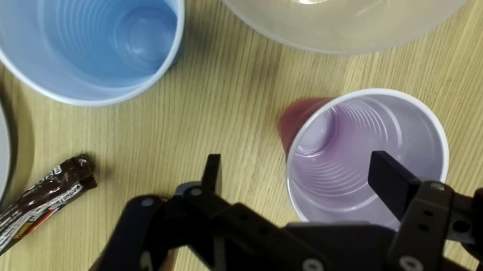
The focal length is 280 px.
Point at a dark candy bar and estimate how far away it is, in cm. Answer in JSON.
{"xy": [49, 203], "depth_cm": 25.3}
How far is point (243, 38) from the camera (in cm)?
25.0
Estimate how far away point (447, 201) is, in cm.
10.3
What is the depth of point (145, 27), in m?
0.244
